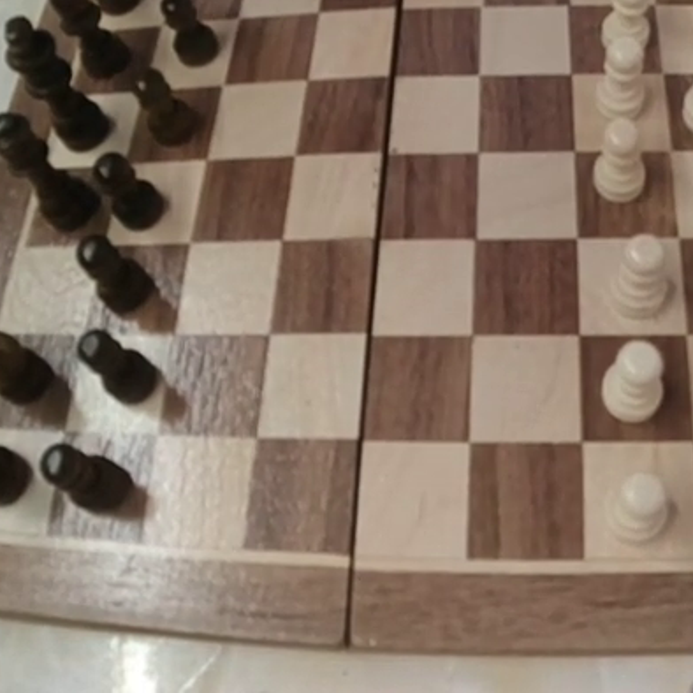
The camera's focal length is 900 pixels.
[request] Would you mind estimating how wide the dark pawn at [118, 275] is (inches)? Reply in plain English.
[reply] 0.5 in wide.
